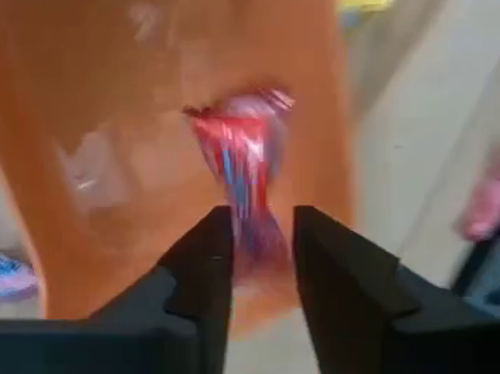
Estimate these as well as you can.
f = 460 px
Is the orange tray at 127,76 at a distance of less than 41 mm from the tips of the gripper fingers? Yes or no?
No
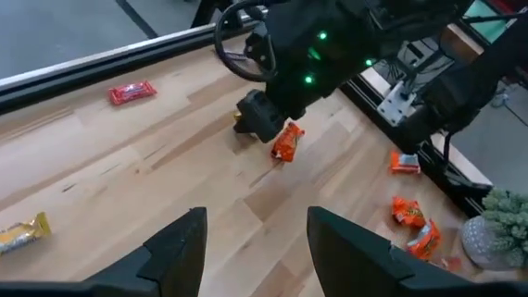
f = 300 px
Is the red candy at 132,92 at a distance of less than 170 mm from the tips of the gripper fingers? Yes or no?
No
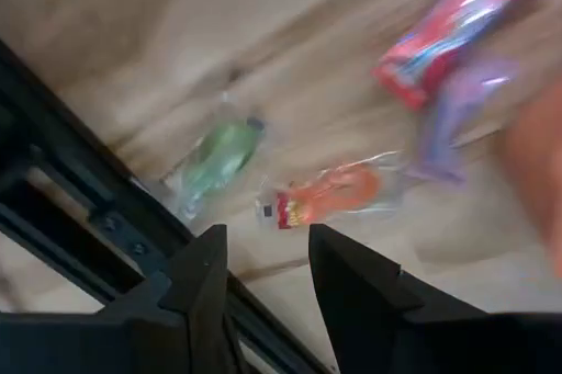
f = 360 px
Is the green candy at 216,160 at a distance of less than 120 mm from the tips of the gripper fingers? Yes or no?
Yes
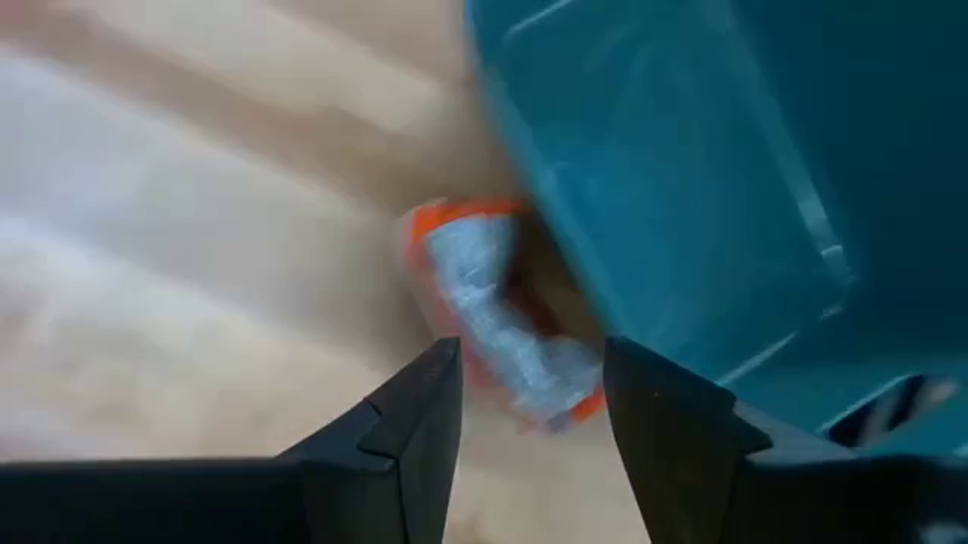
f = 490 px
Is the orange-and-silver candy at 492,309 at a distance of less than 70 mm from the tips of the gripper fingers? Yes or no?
Yes
